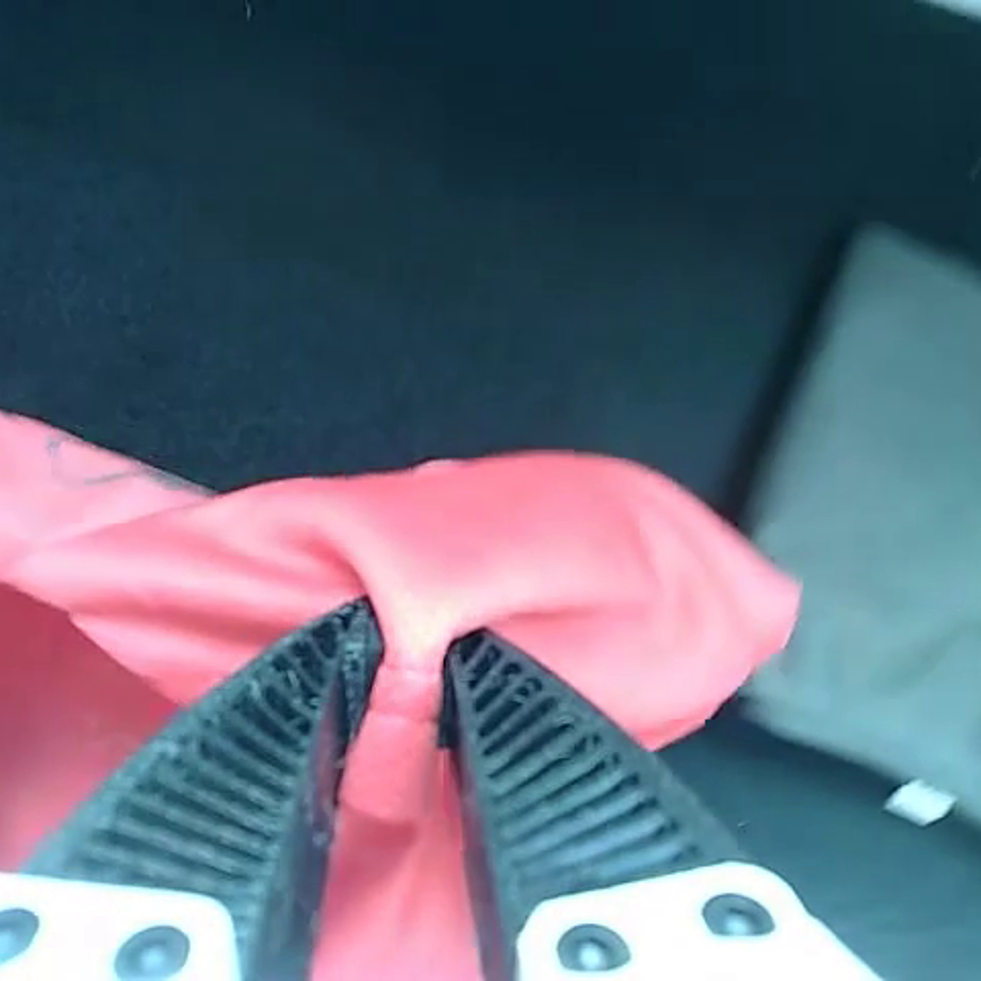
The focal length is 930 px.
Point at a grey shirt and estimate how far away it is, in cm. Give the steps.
Position in the image: (955, 554)
Opposite edges: (918, 242), (918, 820)
Span in pixels = 820 - 242 = 578 px
Actual span: about 18.1 cm
Depth = focal length * actual span / span in pixels = 930 * 18.1 / 578 = 29.1 cm
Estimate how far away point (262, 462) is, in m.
0.284
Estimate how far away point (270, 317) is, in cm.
28.8
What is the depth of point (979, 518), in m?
0.273
